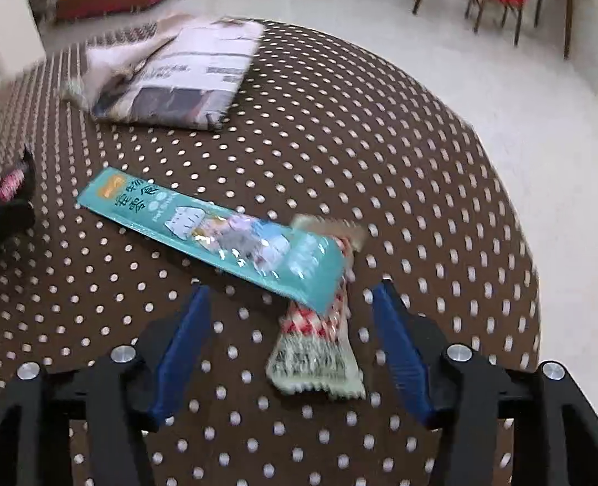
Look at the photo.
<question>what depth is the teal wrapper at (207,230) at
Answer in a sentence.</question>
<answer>In this image, the depth of the teal wrapper at (207,230) is roughly 141 mm.</answer>
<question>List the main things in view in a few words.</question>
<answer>Teal packet, red-and-white packet, crumpled printed item, covered table, gripper fingers</answer>
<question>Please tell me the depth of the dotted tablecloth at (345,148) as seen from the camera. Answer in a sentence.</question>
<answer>The photo places the dotted tablecloth at (345,148) at a depth of 180 mm.</answer>
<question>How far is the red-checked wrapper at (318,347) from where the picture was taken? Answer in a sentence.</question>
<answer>The red-checked wrapper at (318,347) appears at a camera distance of 115 mm.</answer>
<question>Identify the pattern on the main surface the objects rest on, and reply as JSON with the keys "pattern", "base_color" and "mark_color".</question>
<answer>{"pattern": "polka dots", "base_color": "dark brown", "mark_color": "white"}</answer>
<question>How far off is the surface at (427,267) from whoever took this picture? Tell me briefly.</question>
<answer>The camera depth at the surface at (427,267) is 141 mm.</answer>
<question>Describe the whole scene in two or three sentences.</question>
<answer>A long teal packet lies partly across a red-and-white packet on a table with a brown, white-dotted cover. A crumpled printed item sits farther back, and pale flooring with some chair legs is visible beyond the table. Two black-and-blue gripper fingers reach in from the bottom of the view.</answer>
